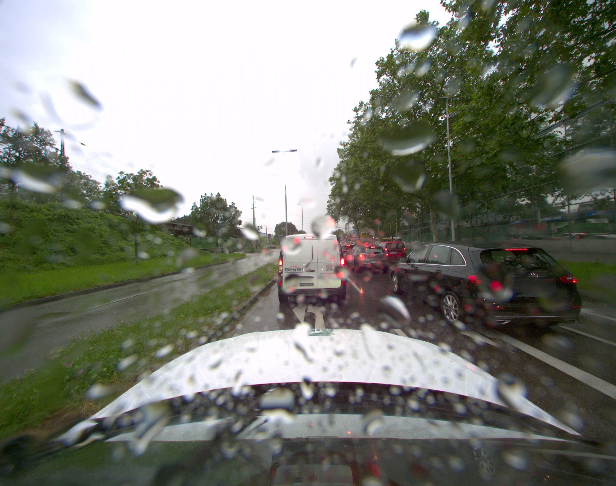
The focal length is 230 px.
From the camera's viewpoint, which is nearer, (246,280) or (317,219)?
(317,219)

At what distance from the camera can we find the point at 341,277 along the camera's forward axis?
560 cm

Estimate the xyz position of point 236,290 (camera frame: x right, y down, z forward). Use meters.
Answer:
(-2.17, 1.38, 6.60)

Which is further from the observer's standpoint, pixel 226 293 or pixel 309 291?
pixel 226 293

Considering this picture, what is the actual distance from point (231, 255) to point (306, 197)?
30.9m

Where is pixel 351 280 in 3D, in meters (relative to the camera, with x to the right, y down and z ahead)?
(0.95, 0.94, 5.58)

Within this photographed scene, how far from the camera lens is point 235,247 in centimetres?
5410

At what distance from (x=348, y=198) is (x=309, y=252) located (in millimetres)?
27000

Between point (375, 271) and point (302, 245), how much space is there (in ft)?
22.4

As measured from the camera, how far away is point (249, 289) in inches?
275

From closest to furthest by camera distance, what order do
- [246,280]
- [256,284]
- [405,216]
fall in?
[256,284] < [246,280] < [405,216]

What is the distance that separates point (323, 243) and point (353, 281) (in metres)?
1.14

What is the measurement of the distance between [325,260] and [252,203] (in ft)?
165

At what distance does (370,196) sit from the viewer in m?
19.0

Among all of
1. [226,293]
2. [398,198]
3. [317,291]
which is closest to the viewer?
[317,291]

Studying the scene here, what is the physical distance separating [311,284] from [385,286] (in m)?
6.84

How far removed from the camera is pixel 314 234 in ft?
18.7

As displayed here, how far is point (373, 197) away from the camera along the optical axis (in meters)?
19.0

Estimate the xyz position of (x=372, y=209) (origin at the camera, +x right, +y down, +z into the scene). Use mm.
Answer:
(8774, -4609, 33501)

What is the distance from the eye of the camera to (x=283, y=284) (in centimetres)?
560

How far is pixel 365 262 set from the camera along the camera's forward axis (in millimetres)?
11439

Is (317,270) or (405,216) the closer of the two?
(317,270)

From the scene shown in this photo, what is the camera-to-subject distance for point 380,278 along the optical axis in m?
11.3
